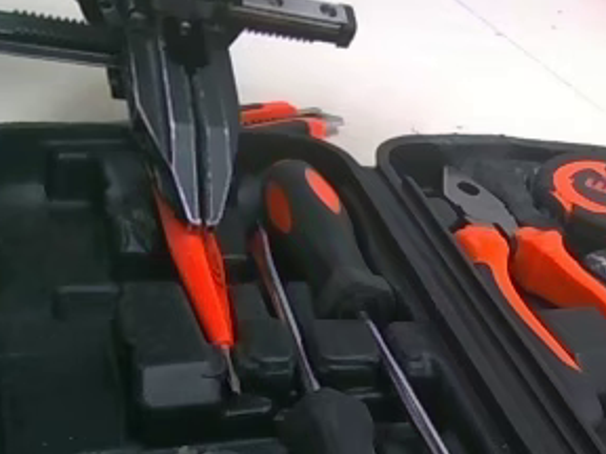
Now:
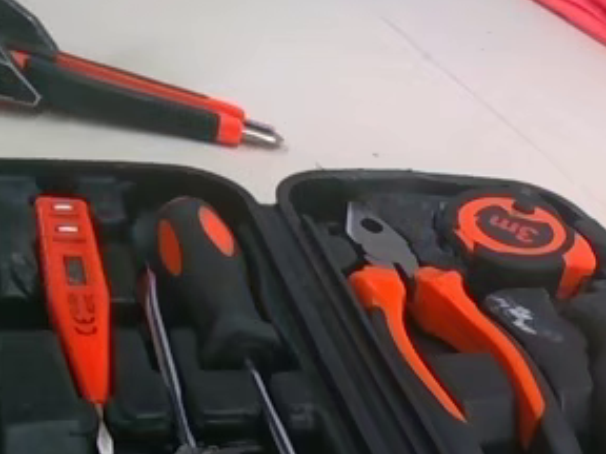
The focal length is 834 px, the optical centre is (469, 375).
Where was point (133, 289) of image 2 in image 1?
[245, 246]
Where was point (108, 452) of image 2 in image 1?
[238, 394]
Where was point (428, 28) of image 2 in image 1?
[498, 7]
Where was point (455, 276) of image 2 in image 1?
[555, 235]
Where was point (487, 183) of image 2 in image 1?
[577, 149]
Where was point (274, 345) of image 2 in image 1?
[387, 297]
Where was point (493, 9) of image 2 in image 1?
out of view
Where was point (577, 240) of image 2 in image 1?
out of view
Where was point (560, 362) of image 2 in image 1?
out of view
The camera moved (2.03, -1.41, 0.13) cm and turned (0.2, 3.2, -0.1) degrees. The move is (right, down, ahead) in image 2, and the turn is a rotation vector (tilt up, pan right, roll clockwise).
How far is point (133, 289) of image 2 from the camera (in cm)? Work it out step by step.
In image 1: (245, 246)
Lens distortion: small
With the camera's turn undone = (245, 246) rotated by (-0.2, -3.2, 0.1) degrees = (195, 246)
Shift in x = 195 − 133 = 62 px
Pixels from centre = 195 − 469 = -274 px
Depth = (focal length × move right − pixels from centre × move ahead) ÷ shift = (834 × 2.03 − (-274) × 0.13) ÷ 62 = (1693.02 − (-35.62)) ÷ 62 = 1728.64 ÷ 62 = 27.9 cm
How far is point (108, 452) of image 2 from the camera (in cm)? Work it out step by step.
In image 1: (238, 394)
Lens distortion: small
With the camera's turn undone = (238, 394) rotated by (-0.2, -3.2, 0.1) degrees = (187, 397)
Shift in x = 187 − 108 = 79 px
Pixels from centre = 187 − 469 = -282 px
Depth = (focal length × move right − pixels from centre × move ahead) ÷ shift = (834 × 2.03 − (-282) × 0.13) ÷ 79 = (1693.02 − (-36.66)) ÷ 79 = 1729.68 ÷ 79 = 21.9 cm
